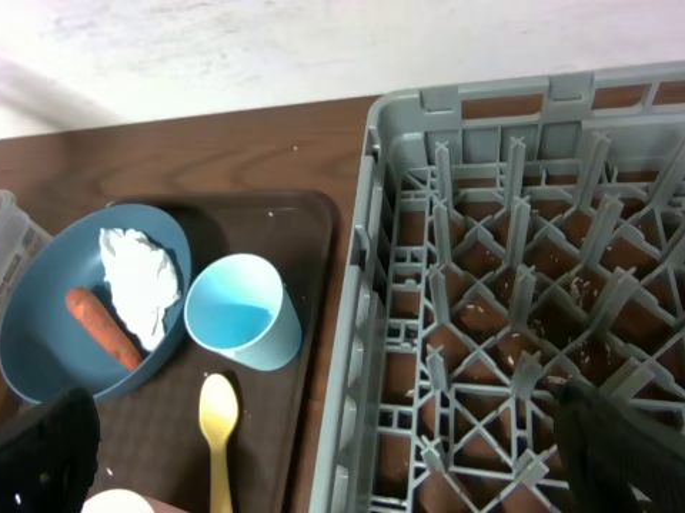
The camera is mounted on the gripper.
<question>how far away is the spoon @ x=216, y=419 from the camera in this shot
Roughly is fine.</question>
<answer>368 millimetres</answer>
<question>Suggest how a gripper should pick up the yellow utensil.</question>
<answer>Pinch it gently across its handle.</answer>
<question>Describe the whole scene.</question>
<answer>A brown tray on a wood-grain table holds dishes and a utensil, with a crumpled white item and an orange, carrot-like item in one of the dishes. To the right is an empty grey plastic rack with rows of upright prongs. Dark gripper fingers show at the lower edges, and a pale wall is behind the table.</answer>
<question>Quick one: depth of the spot at pixel x=660, y=297? Roughly is fine.</question>
<answer>336 millimetres</answer>
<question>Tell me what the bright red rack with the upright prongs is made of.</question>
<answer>The rack is grey, not red, and looks like plastic.</answer>
<question>Could you check which is nearer to the camera, the point @ x=244, y=314 or the spot at pixel x=196, y=215?</question>
<answer>the point @ x=244, y=314</answer>
